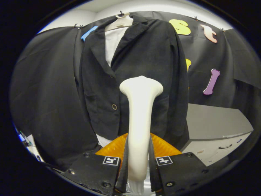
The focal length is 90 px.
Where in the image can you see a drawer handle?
[227, 147]

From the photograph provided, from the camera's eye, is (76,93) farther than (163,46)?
Yes

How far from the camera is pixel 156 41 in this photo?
201mm

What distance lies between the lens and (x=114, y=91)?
0.280 metres

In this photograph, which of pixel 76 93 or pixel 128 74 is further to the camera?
pixel 76 93

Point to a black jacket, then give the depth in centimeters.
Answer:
(137, 62), 24.1 centimeters

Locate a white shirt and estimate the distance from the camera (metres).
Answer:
(112,43), 0.262 metres

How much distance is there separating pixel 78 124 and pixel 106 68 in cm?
101.3

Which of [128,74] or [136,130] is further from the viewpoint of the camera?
[128,74]

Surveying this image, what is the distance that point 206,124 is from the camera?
0.224 meters

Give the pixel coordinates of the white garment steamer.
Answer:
[140,114]

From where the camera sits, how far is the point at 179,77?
237 millimetres

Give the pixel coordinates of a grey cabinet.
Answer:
(216,127)

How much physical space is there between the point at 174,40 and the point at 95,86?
34.0 cm

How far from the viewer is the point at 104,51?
0.889 ft

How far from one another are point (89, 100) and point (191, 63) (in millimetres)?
758

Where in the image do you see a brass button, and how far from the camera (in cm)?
[114,107], 29.0 cm

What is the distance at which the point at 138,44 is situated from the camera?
0.224m

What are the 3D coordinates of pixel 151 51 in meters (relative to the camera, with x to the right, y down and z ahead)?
(0.059, -0.157, 0.217)

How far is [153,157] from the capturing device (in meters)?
0.063

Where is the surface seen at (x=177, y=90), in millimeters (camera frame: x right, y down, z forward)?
(148, -29, 248)

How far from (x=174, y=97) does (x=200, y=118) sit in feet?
0.598

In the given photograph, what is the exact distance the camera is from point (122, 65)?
259 millimetres
